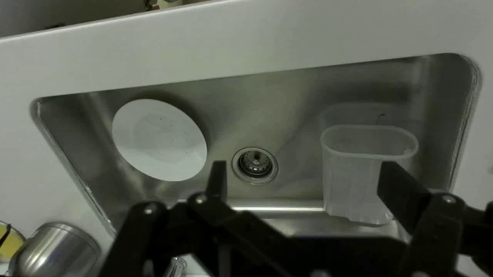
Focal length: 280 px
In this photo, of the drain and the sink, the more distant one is the drain.
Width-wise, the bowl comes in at 24 cm.
